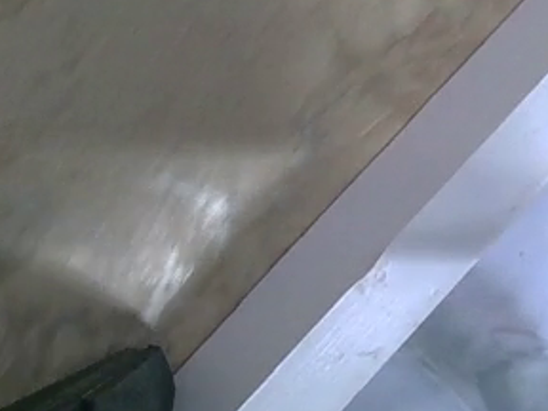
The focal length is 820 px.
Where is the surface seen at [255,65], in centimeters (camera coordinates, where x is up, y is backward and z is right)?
(2.3, -14.1, -0.2)

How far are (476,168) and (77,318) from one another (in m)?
0.08

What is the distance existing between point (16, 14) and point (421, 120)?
0.07m

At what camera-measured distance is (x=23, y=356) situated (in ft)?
0.48

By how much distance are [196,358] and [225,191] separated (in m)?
0.03

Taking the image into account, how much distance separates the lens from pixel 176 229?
148mm

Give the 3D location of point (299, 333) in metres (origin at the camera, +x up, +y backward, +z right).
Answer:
(-0.023, -0.150, 0.005)

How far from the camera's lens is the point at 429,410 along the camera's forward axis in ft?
0.60

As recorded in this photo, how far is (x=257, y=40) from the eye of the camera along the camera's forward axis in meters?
0.14

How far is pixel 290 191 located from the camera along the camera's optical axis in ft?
0.51

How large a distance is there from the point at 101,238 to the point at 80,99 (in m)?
0.02

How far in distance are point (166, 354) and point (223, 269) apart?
0.02 meters

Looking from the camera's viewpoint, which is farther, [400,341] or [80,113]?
[400,341]

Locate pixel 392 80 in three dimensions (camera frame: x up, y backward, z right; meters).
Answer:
(0.023, -0.153, 0.023)

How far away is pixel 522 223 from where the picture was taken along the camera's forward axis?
0.17 metres

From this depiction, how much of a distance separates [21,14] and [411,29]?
6.6 centimetres

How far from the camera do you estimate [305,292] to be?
153 mm

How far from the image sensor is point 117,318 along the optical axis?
15.1cm

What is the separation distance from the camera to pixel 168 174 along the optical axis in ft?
0.47

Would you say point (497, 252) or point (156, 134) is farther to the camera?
point (497, 252)
